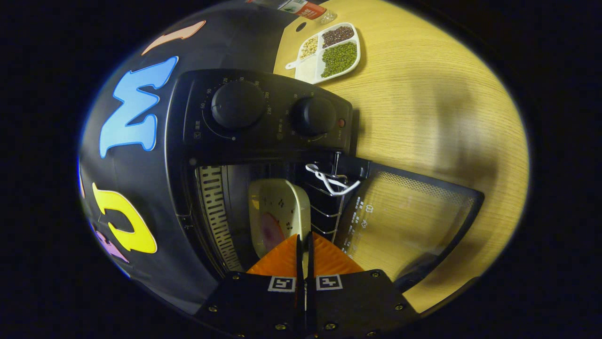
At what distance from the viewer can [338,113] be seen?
0.140 meters

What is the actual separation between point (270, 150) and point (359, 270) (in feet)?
0.382

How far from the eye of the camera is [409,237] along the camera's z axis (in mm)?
118

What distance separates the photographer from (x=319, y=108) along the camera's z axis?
0.363 ft

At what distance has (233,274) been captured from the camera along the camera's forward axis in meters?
0.060

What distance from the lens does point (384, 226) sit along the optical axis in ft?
0.477

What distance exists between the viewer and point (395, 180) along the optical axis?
0.137 metres

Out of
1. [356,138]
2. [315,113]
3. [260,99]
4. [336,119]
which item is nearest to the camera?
[260,99]

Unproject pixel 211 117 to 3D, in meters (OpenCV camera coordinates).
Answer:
(-0.060, -0.041, 0.080)

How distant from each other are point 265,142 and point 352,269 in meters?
0.118

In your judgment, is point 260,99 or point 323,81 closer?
point 260,99

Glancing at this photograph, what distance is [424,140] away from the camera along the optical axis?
0.106 m

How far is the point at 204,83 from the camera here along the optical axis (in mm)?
68

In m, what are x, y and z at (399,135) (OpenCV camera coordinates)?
(0.101, -0.044, 0.130)

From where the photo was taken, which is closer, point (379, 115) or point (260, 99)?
point (260, 99)

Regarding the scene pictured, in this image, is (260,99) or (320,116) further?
(320,116)

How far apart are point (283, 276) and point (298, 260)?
22 mm

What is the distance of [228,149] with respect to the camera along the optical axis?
0.095 meters

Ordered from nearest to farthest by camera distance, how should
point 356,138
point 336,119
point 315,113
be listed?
point 315,113 → point 336,119 → point 356,138

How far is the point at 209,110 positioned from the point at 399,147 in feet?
0.567

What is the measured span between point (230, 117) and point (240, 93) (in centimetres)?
1.9

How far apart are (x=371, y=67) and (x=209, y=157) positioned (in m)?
0.209

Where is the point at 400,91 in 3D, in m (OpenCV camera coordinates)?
(0.105, -0.099, 0.113)
